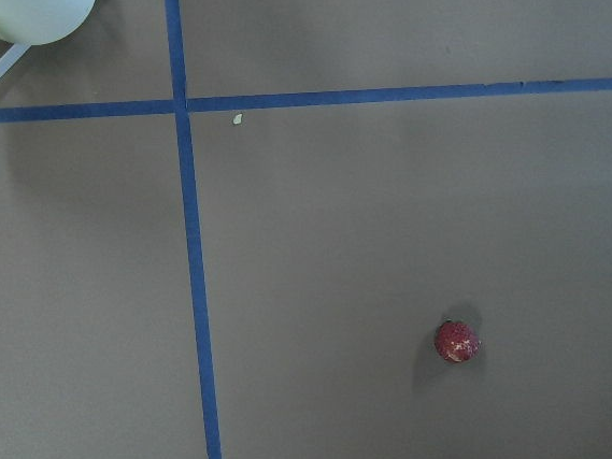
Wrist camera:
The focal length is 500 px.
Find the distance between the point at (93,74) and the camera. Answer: 0.345 meters
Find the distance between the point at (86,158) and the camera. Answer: 0.346 meters
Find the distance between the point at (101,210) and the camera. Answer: 0.348 meters
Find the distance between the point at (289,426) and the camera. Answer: 0.372 meters
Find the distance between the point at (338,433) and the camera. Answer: 0.377 meters
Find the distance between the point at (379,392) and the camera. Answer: 0.382 meters
